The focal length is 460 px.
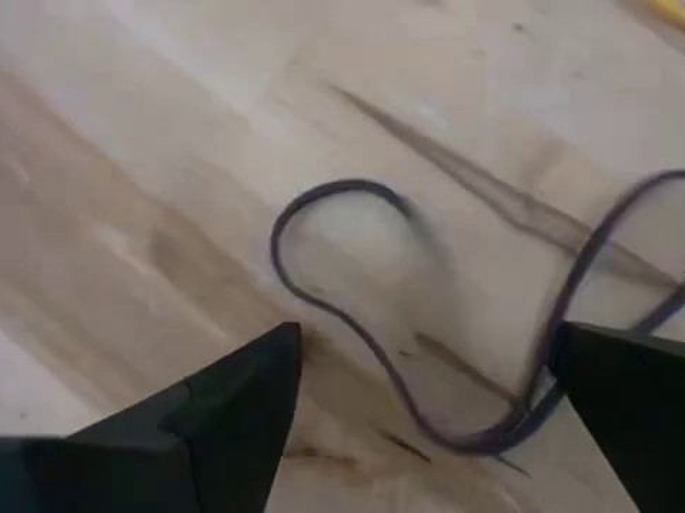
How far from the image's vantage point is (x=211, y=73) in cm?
11.1

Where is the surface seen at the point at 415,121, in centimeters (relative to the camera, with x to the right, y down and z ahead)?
(1.7, -3.1, 10.4)

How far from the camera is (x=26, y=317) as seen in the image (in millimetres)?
113

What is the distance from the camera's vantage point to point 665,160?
0.317ft

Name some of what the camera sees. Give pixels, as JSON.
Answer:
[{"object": "black rubber band", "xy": [548, 337]}]

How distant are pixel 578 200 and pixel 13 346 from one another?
0.133 m

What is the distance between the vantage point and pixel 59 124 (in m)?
0.115

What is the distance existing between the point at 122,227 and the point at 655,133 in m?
0.124

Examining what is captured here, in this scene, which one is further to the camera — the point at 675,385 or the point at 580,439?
the point at 580,439

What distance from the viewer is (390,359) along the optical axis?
0.102 metres

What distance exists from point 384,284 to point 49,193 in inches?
3.22

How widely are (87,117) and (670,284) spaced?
0.457ft

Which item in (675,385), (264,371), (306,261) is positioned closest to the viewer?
(675,385)

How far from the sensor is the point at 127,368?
109 millimetres

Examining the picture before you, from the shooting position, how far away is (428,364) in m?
0.101

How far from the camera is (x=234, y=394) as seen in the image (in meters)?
0.075

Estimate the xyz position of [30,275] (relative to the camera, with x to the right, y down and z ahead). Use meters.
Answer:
(-0.072, 0.005, 0.114)

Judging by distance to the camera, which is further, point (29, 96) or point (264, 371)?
point (29, 96)
